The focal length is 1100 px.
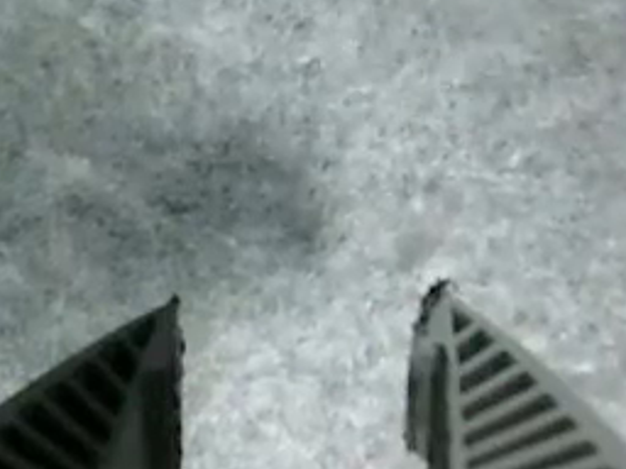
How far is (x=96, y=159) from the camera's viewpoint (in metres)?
0.147

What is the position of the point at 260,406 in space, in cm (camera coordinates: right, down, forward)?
(-0.7, 2.3, 15.1)

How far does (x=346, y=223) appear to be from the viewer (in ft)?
0.484

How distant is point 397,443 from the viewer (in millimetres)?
152

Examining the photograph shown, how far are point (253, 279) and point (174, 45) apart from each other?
33mm

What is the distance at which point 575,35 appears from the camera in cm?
14.4

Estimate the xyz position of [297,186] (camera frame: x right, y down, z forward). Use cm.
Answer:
(-0.2, -0.6, 14.7)

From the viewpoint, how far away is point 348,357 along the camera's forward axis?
0.150 m

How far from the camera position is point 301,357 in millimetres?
150

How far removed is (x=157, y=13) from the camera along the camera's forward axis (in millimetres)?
144

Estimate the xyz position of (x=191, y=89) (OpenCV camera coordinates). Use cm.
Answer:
(-1.6, -1.9, 14.5)

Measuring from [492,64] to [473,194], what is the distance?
0.056 feet

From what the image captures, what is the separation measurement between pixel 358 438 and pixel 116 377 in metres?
0.044

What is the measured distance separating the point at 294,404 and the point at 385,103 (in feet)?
0.139

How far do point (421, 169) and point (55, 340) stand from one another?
2.19 inches

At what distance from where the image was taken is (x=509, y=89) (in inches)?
5.71

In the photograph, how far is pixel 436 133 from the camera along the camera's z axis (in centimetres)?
14.6

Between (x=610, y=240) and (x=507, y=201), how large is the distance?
1.4 centimetres
